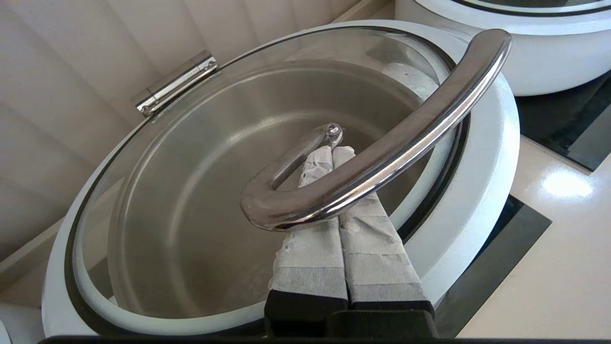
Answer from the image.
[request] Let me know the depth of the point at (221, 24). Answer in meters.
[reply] around 0.430 meters
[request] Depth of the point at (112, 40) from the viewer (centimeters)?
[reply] around 36.4 centimeters
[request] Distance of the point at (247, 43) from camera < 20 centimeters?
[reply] no
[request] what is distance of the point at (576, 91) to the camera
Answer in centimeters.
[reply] around 40.4 centimeters
